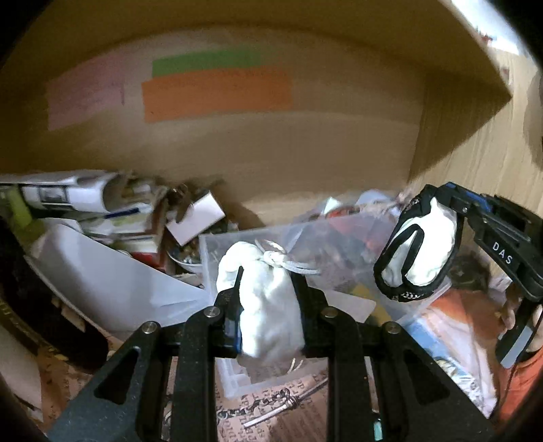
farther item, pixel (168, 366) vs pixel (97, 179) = Pixel (97, 179)
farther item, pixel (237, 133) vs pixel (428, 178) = Pixel (428, 178)
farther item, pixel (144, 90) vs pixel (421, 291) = Pixel (144, 90)
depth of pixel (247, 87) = 239 millimetres
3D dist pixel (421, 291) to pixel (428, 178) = 323 millimetres
